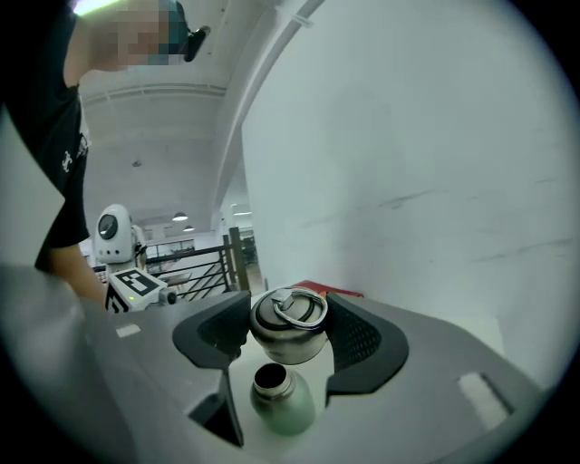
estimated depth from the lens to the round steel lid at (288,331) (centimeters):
7
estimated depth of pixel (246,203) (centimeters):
505
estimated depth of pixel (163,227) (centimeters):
468
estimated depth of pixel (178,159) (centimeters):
300
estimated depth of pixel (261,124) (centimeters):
78
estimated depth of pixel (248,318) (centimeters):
8
